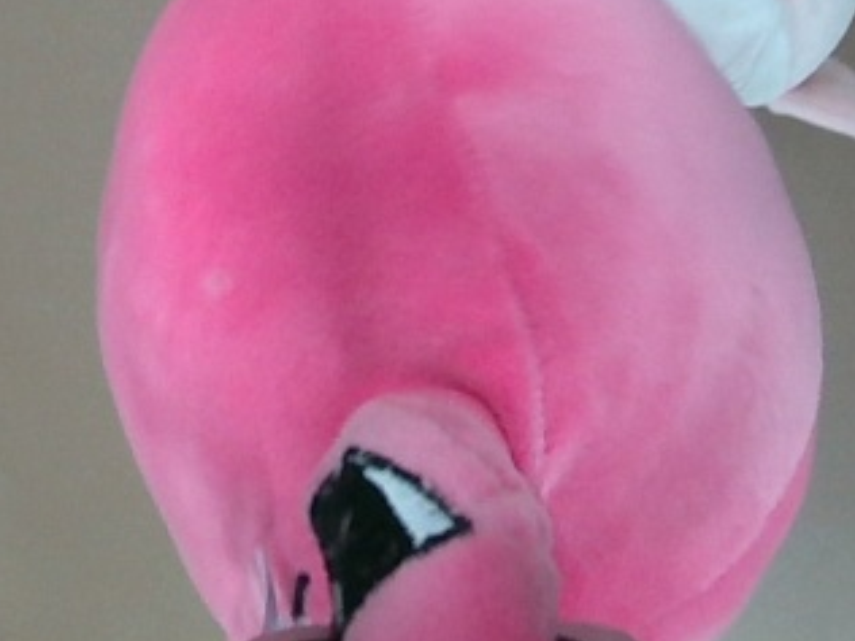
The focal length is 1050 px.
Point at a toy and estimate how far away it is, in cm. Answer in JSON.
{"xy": [464, 325], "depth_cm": 13.7}
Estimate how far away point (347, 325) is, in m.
0.137
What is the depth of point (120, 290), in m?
0.152
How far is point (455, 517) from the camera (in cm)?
10.9
